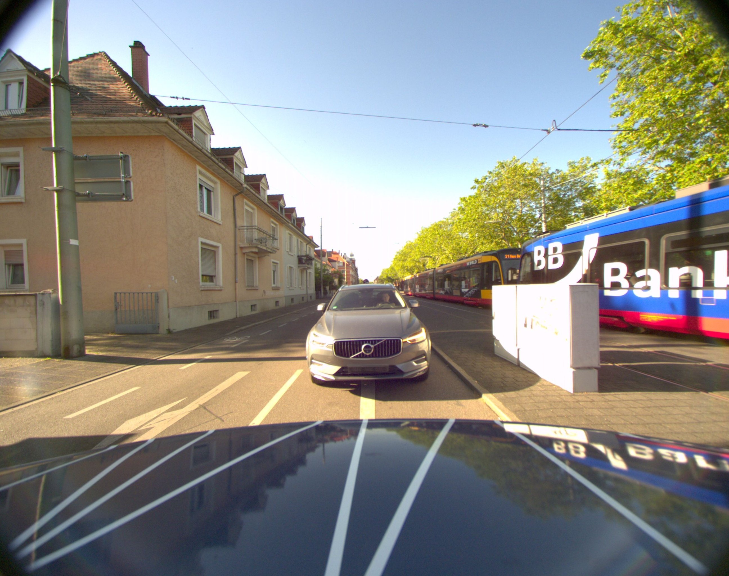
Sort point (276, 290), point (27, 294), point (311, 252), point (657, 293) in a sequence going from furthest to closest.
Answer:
point (311, 252) → point (276, 290) → point (27, 294) → point (657, 293)

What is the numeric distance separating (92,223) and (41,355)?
5.68 meters

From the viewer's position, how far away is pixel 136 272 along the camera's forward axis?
30.3ft

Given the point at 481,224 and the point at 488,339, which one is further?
the point at 481,224

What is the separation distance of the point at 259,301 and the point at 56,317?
1099cm

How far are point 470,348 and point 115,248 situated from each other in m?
12.3

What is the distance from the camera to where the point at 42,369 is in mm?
5488

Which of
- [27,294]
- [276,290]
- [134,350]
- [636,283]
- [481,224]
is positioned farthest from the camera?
[481,224]

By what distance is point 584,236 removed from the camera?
25.9ft

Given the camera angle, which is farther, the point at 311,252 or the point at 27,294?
the point at 311,252

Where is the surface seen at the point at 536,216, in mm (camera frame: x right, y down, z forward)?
(20981, -9126, 31516)

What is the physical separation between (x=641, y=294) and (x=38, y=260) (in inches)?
745

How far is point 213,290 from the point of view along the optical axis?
1189cm

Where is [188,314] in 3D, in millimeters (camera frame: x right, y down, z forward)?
(-7106, 940, 10242)

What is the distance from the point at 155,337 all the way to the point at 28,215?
6460mm

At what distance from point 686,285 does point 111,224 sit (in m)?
16.7

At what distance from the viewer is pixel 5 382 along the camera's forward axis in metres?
4.77

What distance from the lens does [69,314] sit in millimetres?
5827

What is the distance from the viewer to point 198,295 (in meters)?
11.0

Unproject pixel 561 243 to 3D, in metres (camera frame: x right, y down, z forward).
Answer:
(6.66, -1.60, 8.73)

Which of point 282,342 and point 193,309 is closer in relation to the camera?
point 282,342

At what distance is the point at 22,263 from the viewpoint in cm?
929

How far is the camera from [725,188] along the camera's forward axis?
17.2 feet
